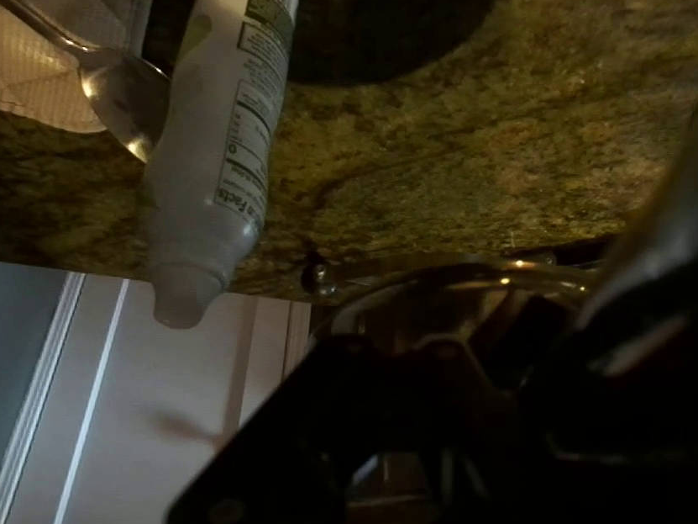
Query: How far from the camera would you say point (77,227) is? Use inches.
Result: approximately 22.2 in
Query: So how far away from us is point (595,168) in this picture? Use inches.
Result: approximately 18.0 in
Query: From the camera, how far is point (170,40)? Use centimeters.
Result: approximately 38.2 cm
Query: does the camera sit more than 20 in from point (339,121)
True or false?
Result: false
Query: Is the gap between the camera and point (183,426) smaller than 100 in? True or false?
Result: true
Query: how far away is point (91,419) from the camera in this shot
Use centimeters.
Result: approximately 173.9 cm
